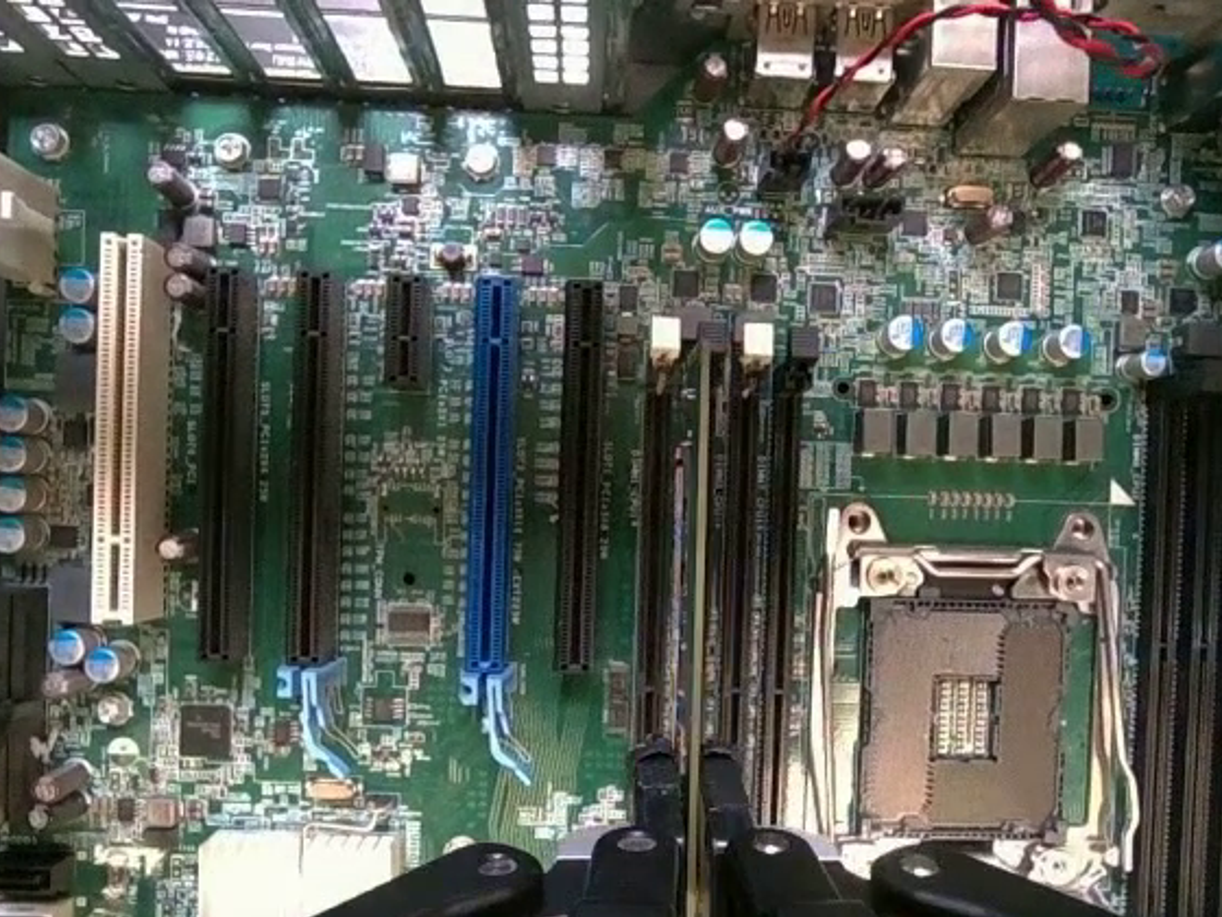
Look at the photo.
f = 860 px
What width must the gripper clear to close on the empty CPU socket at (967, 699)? 4.8 cm
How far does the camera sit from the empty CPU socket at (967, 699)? 20.9 cm
